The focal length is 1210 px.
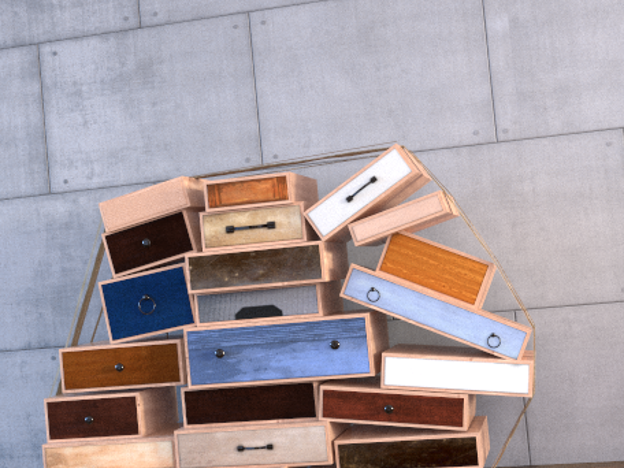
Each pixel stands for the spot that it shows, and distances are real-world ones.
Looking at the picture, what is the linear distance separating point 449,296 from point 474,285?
0.32ft

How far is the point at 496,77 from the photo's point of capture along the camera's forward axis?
5075 millimetres

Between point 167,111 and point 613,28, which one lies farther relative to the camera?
point 167,111

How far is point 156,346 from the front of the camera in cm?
464

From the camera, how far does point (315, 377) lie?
14.6ft

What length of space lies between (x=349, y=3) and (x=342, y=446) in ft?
6.32

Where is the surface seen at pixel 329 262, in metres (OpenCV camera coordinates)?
(0.06, 0.10, 4.51)

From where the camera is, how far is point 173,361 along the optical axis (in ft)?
15.2

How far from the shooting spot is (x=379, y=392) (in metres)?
4.40

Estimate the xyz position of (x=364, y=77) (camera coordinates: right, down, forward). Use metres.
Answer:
(0.22, -0.67, 5.18)

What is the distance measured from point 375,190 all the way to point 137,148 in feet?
4.73

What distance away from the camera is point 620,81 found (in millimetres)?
4978

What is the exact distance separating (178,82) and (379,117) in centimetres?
91

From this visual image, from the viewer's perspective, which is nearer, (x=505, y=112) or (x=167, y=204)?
(x=167, y=204)

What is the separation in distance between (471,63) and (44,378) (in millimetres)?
2351

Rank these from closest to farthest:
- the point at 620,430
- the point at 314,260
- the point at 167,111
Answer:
the point at 314,260
the point at 620,430
the point at 167,111

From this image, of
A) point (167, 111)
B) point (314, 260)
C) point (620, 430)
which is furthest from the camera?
point (167, 111)

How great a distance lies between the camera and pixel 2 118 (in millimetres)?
5515

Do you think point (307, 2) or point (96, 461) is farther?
point (307, 2)

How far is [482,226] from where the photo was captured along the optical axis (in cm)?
508

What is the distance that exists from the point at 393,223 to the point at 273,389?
773mm

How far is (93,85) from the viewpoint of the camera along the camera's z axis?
5425 mm

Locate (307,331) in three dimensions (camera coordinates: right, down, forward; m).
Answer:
(-0.02, 0.36, 4.46)
